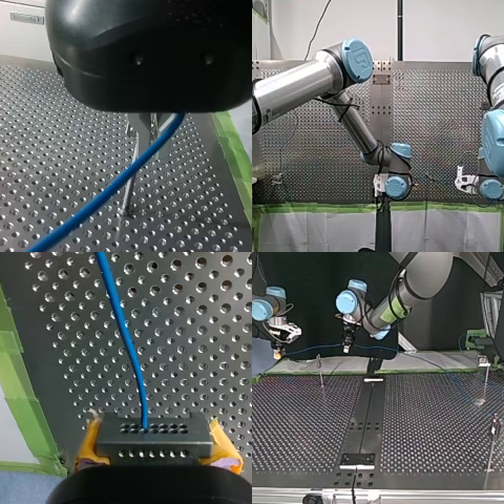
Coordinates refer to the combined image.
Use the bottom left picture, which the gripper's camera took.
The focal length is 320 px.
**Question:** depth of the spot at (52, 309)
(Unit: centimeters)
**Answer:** 31.1

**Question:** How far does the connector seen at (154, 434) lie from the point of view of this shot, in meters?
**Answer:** 0.115

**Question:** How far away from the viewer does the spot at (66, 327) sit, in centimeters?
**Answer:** 32.1

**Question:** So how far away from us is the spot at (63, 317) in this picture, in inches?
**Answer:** 12.4

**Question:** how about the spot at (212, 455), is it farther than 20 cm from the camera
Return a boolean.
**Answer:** false

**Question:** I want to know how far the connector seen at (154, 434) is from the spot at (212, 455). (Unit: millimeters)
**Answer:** 22

